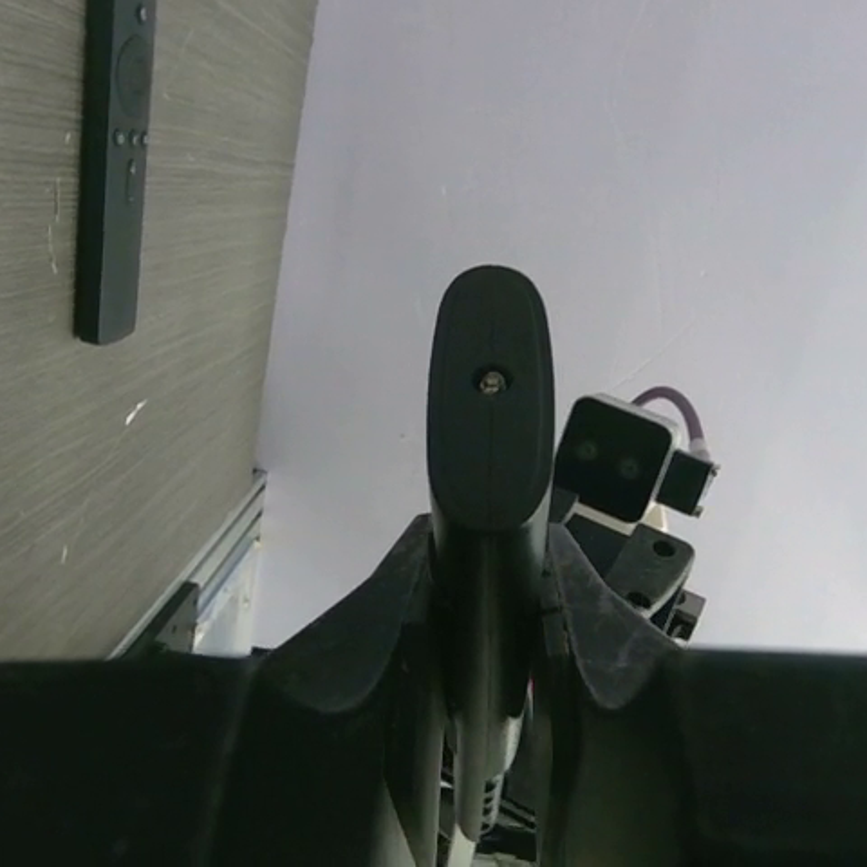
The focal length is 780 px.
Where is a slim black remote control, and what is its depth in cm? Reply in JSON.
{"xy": [102, 230], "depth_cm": 33.1}
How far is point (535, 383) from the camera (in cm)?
8.7
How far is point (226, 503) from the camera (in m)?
0.666
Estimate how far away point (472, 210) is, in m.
0.704
